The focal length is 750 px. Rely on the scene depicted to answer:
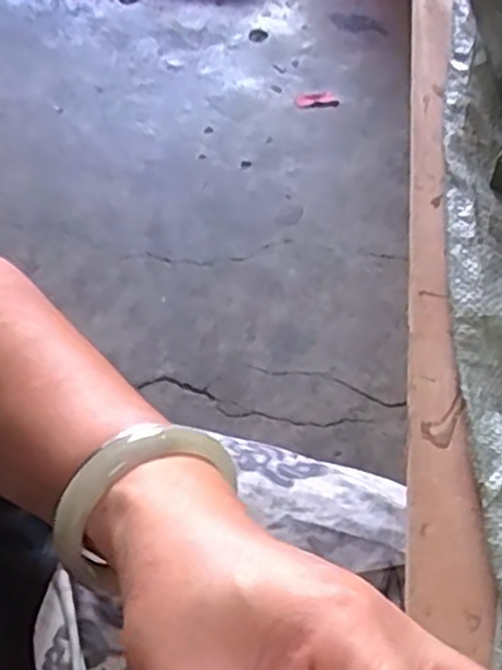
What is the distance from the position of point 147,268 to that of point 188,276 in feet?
0.239

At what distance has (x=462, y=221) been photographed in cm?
41.6

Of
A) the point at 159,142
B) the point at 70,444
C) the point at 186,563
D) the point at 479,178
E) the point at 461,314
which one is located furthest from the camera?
the point at 159,142

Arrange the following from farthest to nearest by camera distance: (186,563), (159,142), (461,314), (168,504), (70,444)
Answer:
(159,142), (461,314), (70,444), (168,504), (186,563)

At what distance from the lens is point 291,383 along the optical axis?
1.191 metres

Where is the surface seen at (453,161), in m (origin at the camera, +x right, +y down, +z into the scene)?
(0.121, -0.101, 0.445)

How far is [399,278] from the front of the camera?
1260 millimetres

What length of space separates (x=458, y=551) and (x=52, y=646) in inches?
8.39

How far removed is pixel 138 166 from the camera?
4.613 feet

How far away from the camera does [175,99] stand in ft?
5.027

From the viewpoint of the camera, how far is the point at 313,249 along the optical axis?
132.7 cm

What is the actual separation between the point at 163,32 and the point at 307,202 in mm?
498

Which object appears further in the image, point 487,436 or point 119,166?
point 119,166

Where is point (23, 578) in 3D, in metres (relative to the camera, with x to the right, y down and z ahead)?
(-0.113, 0.123, 0.385)

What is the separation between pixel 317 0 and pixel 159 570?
166.7 cm

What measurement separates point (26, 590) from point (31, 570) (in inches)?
0.56

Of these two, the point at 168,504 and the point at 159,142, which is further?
the point at 159,142

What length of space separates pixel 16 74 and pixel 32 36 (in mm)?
113

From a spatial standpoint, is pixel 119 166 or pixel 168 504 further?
pixel 119 166

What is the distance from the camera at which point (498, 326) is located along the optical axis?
1.236 feet

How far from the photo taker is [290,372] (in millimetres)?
1192

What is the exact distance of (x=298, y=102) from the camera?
154.1cm

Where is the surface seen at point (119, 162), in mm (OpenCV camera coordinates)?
(-223, -298, 1431)
